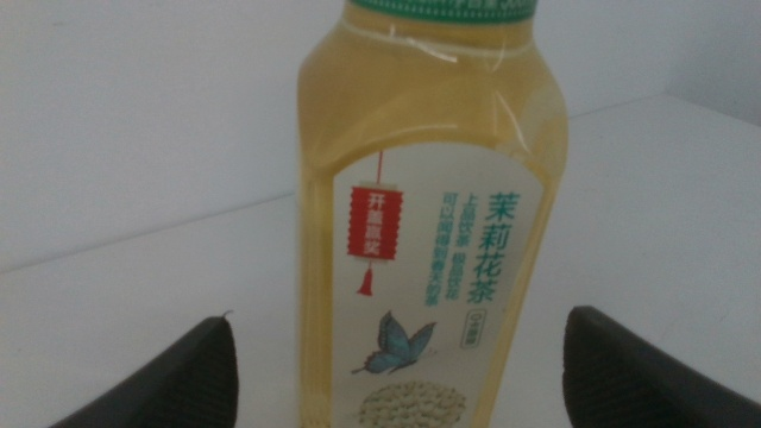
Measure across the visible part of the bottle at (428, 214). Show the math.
Actual span ≈ 15.1 cm
Edge pixels: (300, 214), (548, 214)
Span in the image = 548 − 300 = 248 px
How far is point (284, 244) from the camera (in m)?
0.284
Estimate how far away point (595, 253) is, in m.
0.301
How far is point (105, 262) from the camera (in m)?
0.259
